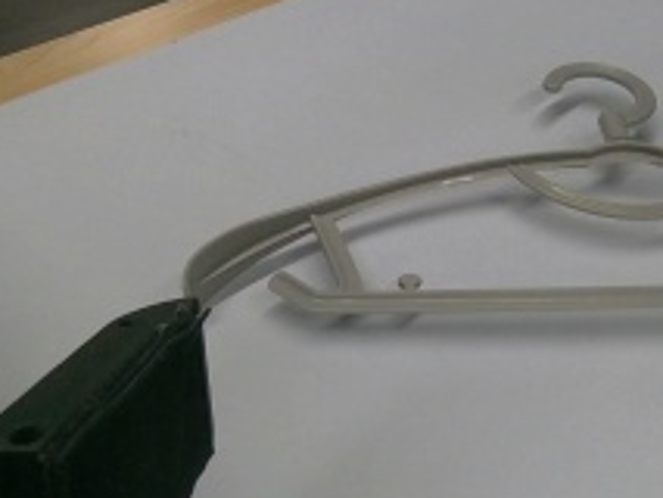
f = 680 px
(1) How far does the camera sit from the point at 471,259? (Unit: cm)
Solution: 31.5 centimetres
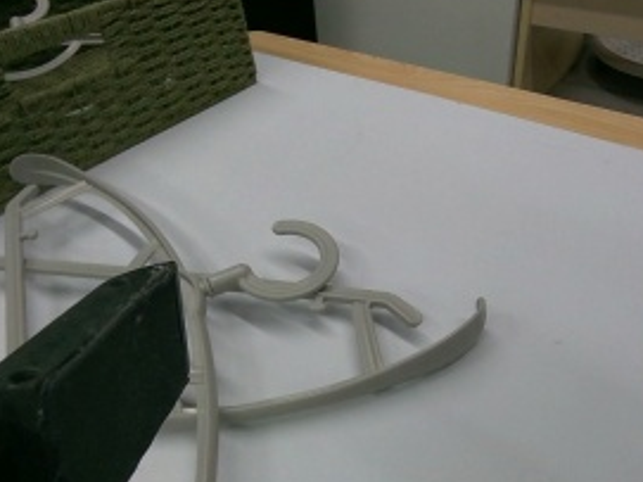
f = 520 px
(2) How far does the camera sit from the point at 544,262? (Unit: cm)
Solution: 31.4 centimetres
